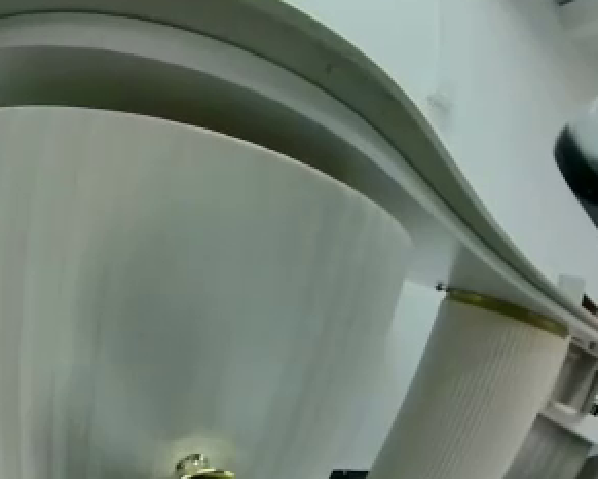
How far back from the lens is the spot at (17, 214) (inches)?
2.9

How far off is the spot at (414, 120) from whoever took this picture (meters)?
0.158

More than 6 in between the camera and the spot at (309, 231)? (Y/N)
N

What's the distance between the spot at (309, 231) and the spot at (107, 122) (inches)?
3.0

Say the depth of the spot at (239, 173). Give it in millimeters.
107

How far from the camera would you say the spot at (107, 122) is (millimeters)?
88

